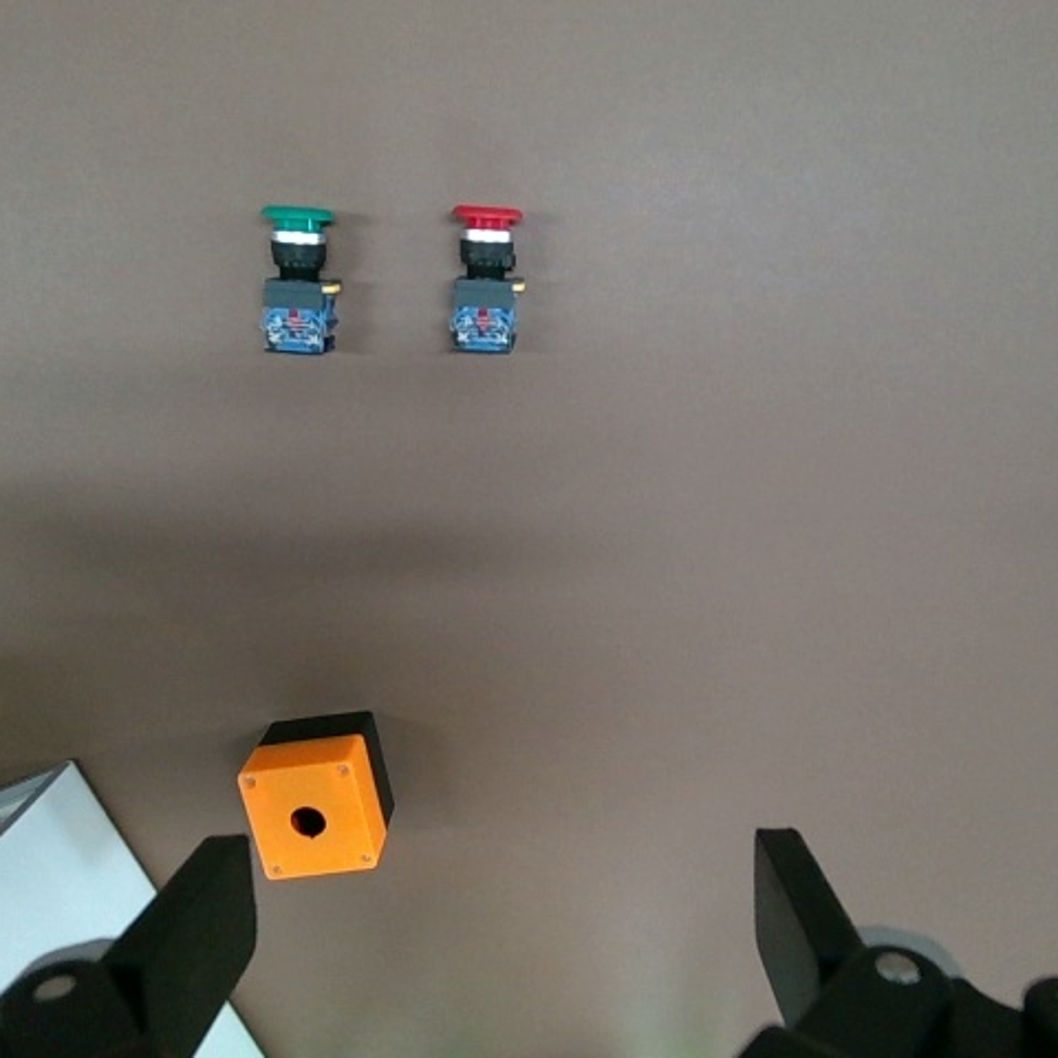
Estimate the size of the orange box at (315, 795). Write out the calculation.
True size ≈ 9.7 cm
Endpoints: (307, 720), (325, 873)
Apparent size = √((325 - 307)² + (873 - 720)²) = 154 px
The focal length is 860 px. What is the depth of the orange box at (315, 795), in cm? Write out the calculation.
Depth = focal length · true size / apparent size = 860 · 9.7 / 154 = 54.2 cm
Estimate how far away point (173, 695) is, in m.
0.57
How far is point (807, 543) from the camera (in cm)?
53.7
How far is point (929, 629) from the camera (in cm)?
55.4
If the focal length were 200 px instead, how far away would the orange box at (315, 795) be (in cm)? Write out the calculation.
Depth = focal length · true size / apparent size = 200 · 9.7 / 154 = 12.6 cm
